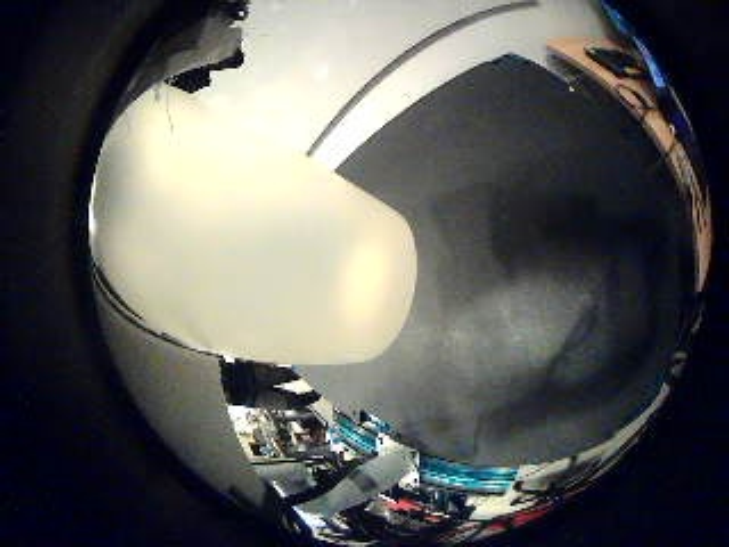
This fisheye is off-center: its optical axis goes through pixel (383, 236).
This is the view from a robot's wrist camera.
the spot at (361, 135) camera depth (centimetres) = 64.3
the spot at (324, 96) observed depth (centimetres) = 46.8
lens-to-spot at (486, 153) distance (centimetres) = 27.0
